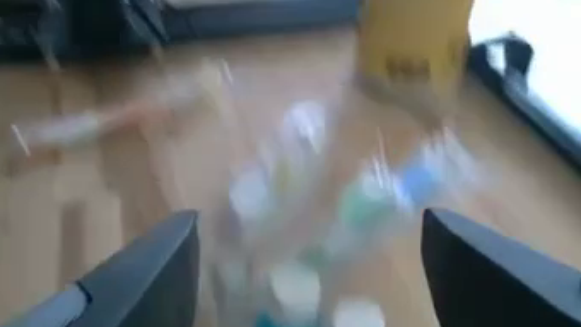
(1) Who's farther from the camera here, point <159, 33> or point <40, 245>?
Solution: point <159, 33>
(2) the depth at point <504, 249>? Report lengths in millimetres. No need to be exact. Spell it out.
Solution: eighty-seven millimetres
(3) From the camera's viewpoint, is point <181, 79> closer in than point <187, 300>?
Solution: nope
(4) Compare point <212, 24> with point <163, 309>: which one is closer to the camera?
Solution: point <163, 309>
